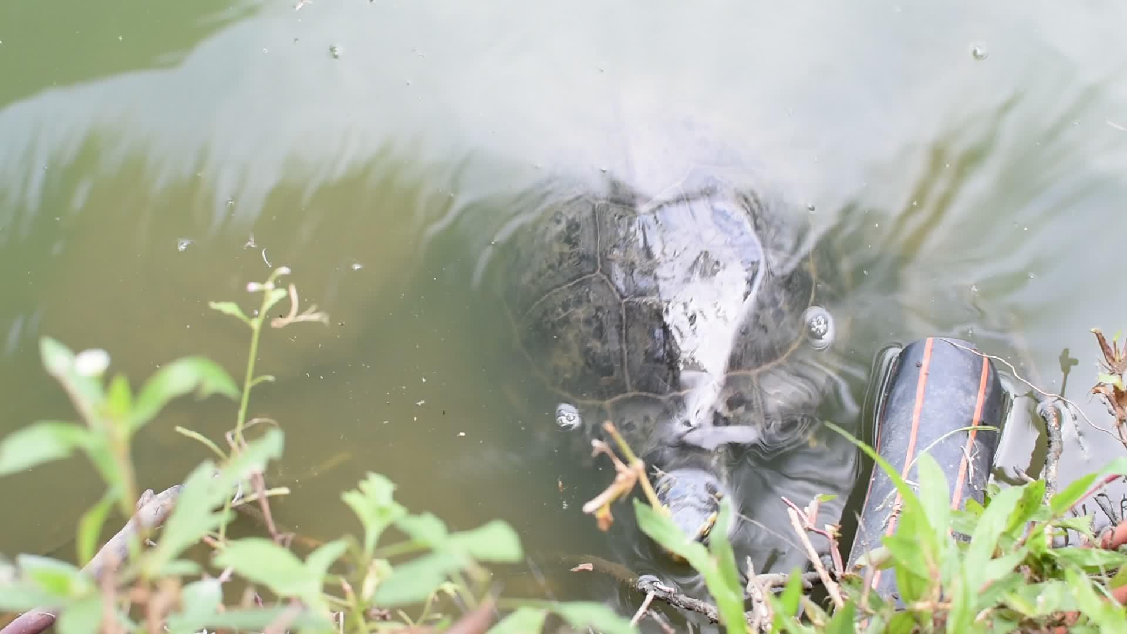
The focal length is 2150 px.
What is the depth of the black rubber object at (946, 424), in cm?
205.5
